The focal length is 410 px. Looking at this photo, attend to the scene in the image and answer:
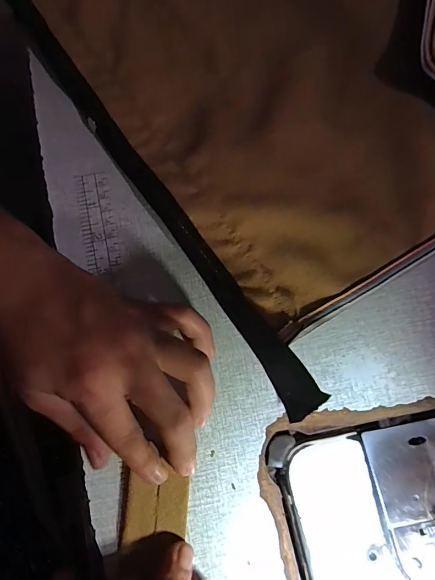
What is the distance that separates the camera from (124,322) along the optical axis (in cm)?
20.9

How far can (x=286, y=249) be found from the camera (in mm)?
277

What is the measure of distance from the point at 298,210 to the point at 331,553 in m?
0.21

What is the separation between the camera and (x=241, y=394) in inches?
9.94

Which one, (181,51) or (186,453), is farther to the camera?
(181,51)

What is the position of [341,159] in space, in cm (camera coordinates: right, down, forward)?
(7.7, -8.5, 29.5)

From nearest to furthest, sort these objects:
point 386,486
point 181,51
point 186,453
1. point 186,453
2. point 386,486
3. point 181,51

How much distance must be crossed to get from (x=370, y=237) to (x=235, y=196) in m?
0.09

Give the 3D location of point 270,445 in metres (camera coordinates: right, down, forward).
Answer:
(0.028, 0.094, 0.246)

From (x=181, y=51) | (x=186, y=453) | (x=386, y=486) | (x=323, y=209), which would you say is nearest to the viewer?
(x=186, y=453)

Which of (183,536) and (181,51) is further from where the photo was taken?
(181,51)

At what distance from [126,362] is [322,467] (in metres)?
0.14

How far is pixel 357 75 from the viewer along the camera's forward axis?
318mm

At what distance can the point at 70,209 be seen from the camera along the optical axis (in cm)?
27.5

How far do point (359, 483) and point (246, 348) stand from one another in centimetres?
10.1

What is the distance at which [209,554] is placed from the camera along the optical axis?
223 millimetres

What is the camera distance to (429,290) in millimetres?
288

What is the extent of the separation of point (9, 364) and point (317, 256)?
0.650 ft

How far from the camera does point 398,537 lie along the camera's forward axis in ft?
0.80

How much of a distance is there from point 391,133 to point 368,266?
94mm

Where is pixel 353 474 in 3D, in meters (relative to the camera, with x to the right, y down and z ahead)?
(0.076, 0.110, 0.247)

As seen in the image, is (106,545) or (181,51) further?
(181,51)

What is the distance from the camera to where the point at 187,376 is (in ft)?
0.71
